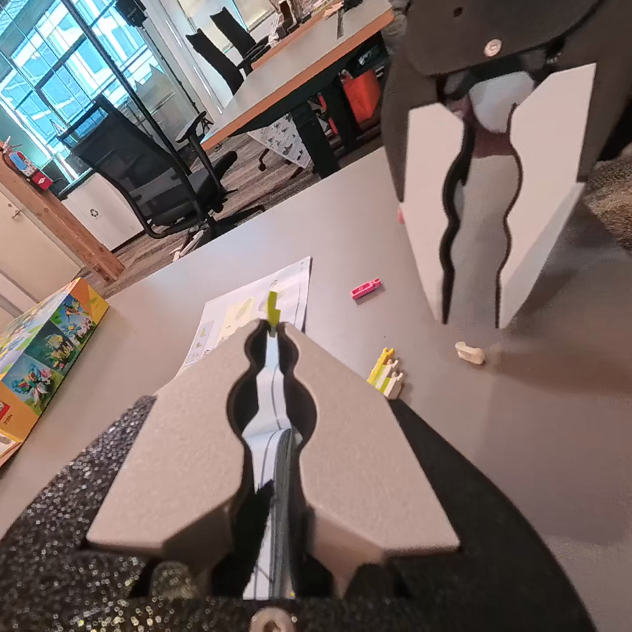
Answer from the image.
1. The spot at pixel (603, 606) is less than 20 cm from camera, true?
yes
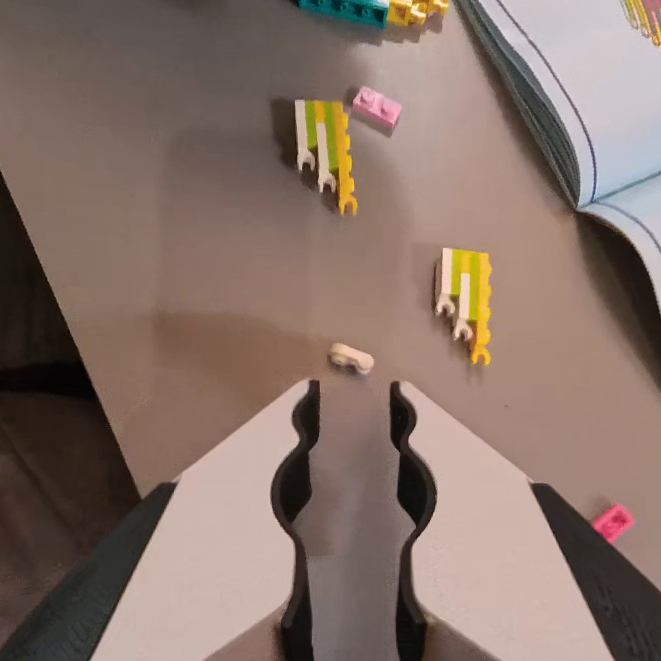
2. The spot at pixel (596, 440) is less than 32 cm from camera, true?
yes
